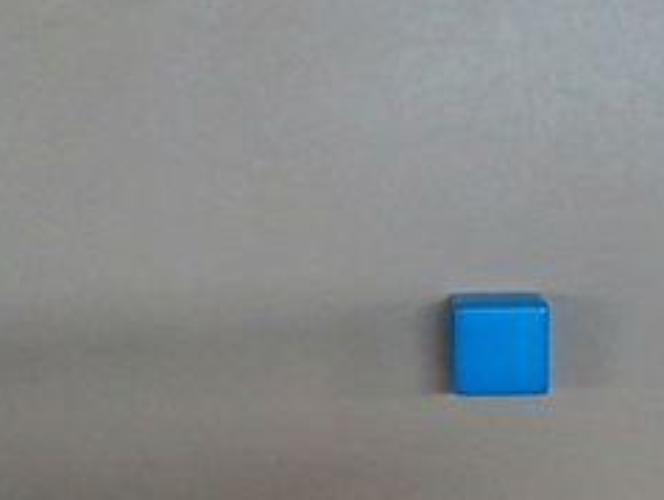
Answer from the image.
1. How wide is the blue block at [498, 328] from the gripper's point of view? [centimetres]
5.0 centimetres
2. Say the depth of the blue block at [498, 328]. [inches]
22.3 inches
